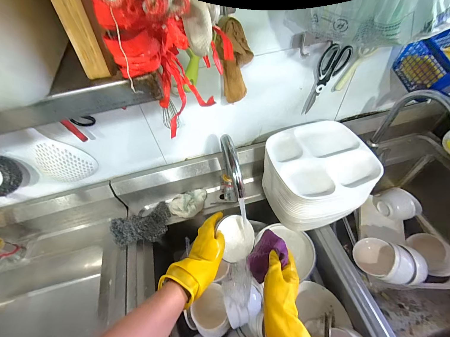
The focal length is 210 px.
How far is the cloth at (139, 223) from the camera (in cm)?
68.7
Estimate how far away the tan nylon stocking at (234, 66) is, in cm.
46.8
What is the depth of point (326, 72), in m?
0.585
